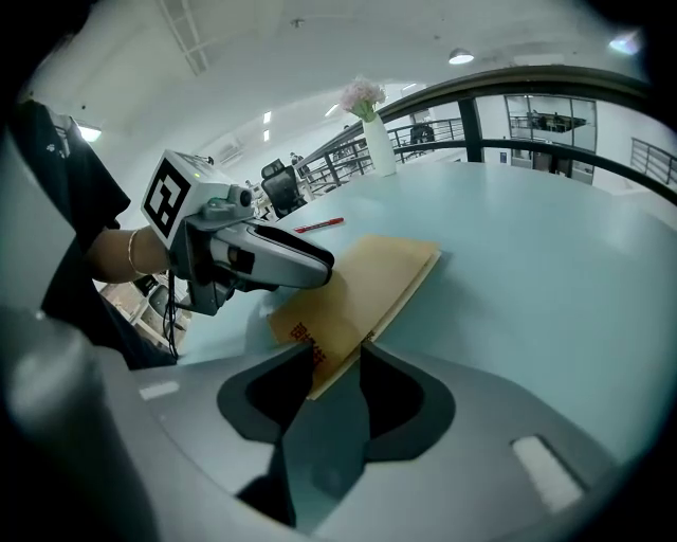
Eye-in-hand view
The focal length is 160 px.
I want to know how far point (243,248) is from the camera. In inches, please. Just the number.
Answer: 4.3
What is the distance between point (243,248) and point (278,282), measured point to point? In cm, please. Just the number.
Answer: 3.6
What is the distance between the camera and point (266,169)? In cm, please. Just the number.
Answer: 183.5
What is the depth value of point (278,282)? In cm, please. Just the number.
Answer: 11.9
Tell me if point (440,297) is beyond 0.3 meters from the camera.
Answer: no
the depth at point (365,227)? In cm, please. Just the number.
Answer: 27.2
